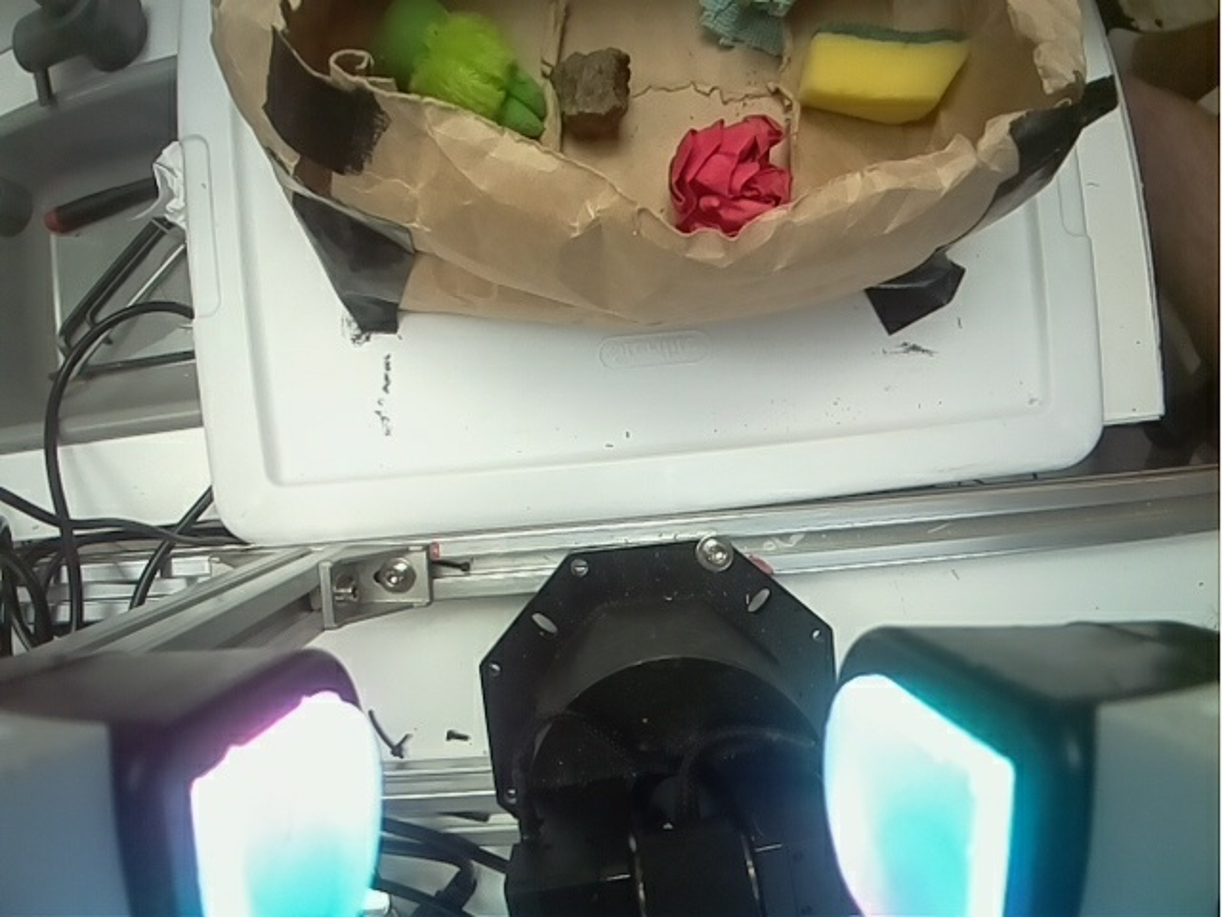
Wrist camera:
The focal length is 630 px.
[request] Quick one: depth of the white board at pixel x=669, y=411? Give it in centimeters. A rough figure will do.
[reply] Estimated at 29 cm.
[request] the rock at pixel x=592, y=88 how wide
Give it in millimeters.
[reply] About 30 mm.
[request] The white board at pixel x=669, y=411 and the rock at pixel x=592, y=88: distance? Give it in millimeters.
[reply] approx 140 mm
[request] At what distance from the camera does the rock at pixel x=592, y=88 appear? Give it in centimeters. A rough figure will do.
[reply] Somewhere near 25 cm.
